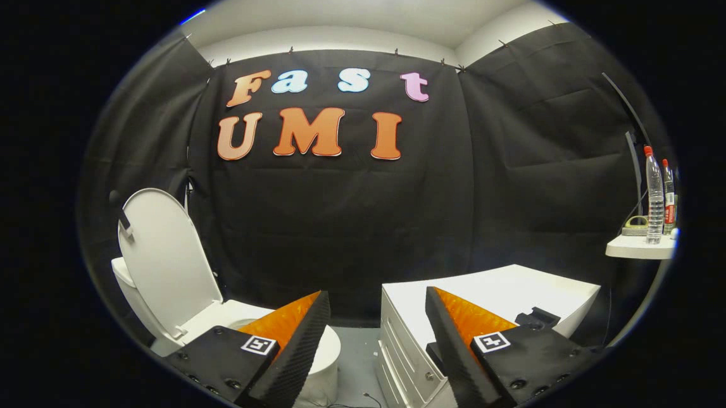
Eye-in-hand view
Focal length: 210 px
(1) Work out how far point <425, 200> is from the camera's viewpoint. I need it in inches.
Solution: Estimated at 44.4 inches.
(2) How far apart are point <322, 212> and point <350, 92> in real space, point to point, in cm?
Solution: approx 84.7 centimetres
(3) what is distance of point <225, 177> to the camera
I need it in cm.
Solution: Around 109.1 centimetres.
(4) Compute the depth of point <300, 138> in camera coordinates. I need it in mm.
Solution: Its depth is about 1082 millimetres.
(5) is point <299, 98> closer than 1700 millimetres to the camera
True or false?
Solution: True
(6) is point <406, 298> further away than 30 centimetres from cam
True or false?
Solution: True
